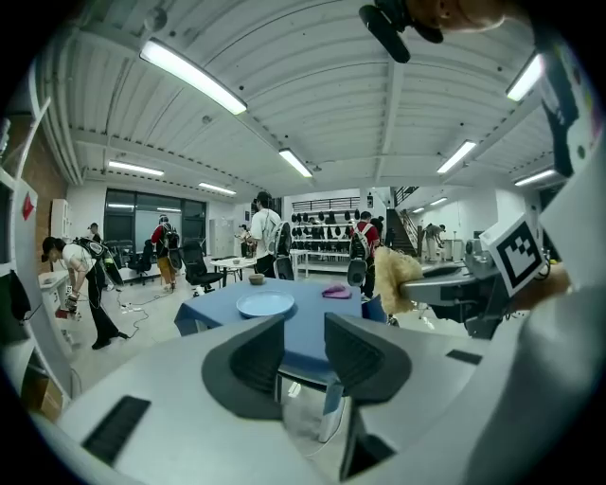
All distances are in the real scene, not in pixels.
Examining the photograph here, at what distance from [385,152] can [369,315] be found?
2823mm

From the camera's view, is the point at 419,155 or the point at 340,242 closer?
the point at 419,155

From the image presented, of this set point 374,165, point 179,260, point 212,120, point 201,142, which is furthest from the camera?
point 374,165

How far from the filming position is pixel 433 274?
0.560ft

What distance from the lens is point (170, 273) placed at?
2437 mm

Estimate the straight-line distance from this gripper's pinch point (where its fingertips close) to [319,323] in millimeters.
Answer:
444

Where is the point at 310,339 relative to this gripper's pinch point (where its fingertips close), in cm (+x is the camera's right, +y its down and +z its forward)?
(1.5, 24.7, 28.1)

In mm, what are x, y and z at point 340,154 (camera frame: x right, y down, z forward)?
(803, -1860, 2710)

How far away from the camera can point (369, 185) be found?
3.81m

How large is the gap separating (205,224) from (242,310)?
5419 mm

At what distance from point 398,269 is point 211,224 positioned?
570.1 centimetres

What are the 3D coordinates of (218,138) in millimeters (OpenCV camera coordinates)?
(-1473, -1814, 1962)

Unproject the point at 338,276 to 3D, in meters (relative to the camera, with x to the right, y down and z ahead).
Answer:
(0.989, 0.934, 3.813)

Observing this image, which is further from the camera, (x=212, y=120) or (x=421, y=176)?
(x=421, y=176)

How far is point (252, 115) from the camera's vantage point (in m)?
1.57

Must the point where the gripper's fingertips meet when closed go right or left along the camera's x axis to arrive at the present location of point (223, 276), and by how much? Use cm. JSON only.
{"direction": "left", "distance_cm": 116.0}

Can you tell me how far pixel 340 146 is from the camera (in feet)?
7.91

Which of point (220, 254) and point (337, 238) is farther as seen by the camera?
point (220, 254)

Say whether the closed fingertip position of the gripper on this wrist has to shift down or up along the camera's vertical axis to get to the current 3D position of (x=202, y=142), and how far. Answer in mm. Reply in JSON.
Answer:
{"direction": "up", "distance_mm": 1865}

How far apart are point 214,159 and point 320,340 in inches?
146.05

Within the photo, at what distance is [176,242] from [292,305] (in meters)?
3.27

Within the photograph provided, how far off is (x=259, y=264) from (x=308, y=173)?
228.0 centimetres

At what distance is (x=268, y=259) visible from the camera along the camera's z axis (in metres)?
1.71

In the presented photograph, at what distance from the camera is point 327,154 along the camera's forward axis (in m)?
2.75

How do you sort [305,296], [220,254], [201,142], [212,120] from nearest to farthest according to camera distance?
[305,296]
[212,120]
[201,142]
[220,254]

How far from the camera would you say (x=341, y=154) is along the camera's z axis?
2710 millimetres

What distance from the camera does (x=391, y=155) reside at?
2237 mm
